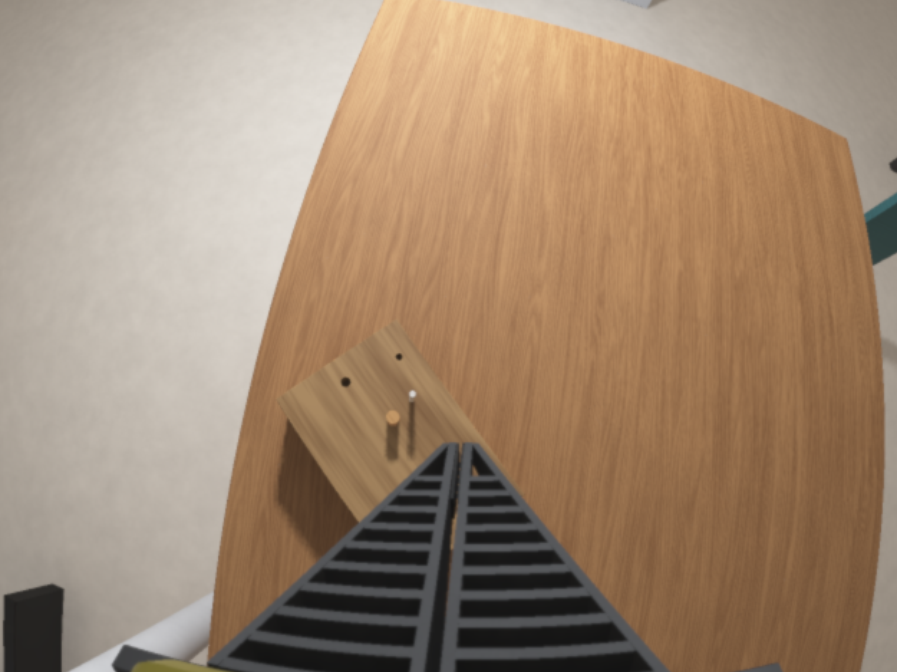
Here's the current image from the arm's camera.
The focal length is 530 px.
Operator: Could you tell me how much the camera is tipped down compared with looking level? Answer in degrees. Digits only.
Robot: 74
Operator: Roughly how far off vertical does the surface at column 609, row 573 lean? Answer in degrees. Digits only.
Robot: 90
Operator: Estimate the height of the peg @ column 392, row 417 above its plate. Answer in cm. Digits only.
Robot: 2.1
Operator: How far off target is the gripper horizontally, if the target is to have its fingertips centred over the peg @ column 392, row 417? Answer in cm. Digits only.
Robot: 5.3
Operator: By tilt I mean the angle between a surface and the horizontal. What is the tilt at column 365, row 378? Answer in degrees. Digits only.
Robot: 0
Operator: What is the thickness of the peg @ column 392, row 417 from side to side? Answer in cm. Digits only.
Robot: 1.2
